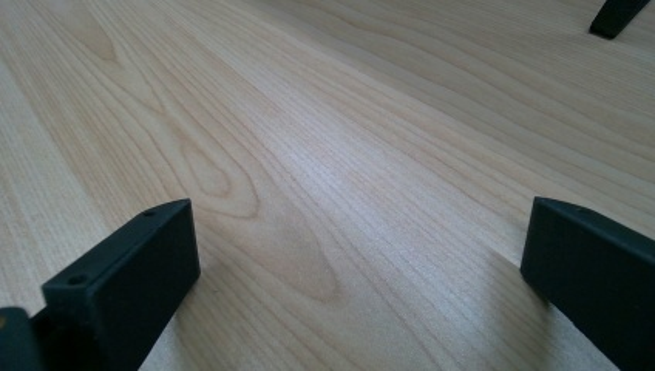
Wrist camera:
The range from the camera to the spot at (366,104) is 7.3 inches.
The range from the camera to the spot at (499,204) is 5.8 inches.
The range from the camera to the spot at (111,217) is 5.5 inches.
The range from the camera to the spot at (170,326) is 3.6 inches.
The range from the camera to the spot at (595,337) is 2.9 inches.
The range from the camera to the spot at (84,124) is 6.7 inches.
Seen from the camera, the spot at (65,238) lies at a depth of 5.2 inches.
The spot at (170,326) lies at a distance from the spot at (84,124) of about 5.3 inches.
